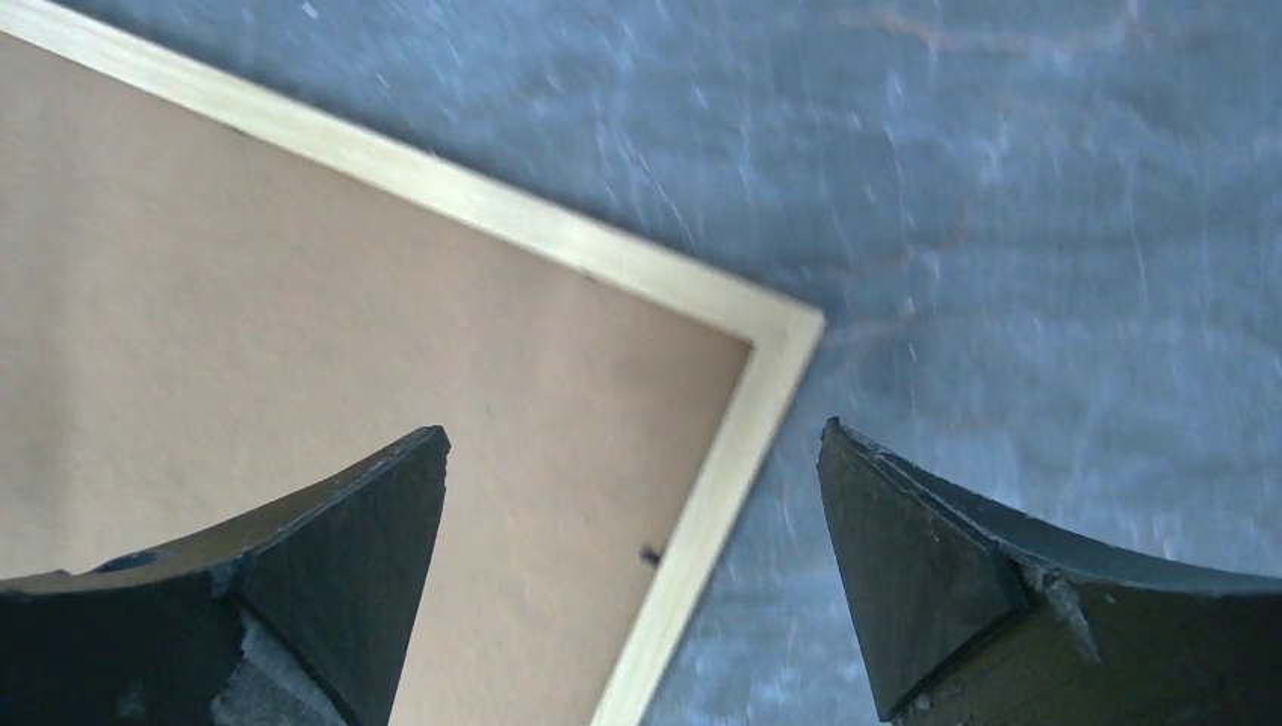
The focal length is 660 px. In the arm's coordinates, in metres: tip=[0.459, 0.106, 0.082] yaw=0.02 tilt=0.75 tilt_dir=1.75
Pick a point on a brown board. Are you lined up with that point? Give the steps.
Brown board: pixel (260, 318)
Going straight down, the gripper lands at: (664, 383)
Error right in the image ≈ -0.150 m
Error up in the image ≈ 0.021 m
Image right, in the arm's axes = (cos(yaw), sin(yaw)) = (cos(0.02), sin(0.02)) = (1.000, 0.020)
Image up, in the arm's axes = (-sin(yaw), cos(yaw)) = (-0.020, 1.000)
Move = error right * image right + error up * image up = -0.150 * (1.000, 0.020) + 0.021 * (-0.020, 1.000) = (-0.150, 0.018) m
New position = tip + move = (0.459, 0.106) + (-0.150, 0.018) = (0.309, 0.124) m
Length of the move = sqrt((-0.150)^2 + 0.018^2) = 0.151 m
Lined up (within 0.02 m)? 0.151 >= 0.02, so no
